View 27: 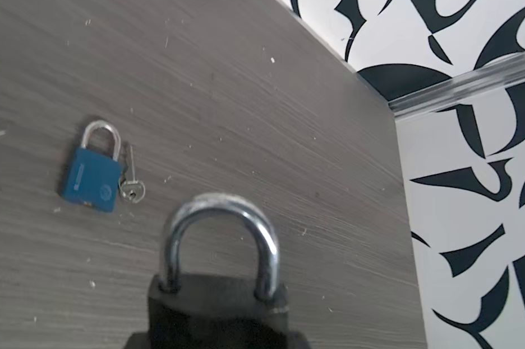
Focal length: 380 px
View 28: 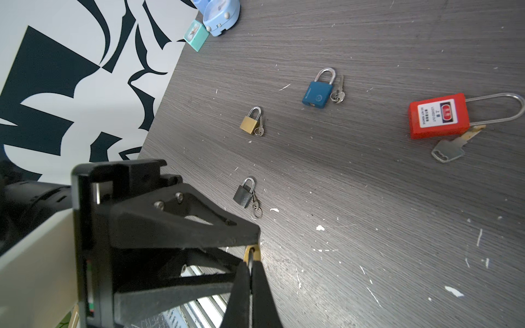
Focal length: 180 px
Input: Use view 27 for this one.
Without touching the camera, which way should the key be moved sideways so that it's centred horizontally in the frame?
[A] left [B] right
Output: [B] right
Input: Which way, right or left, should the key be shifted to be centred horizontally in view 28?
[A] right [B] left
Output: [B] left
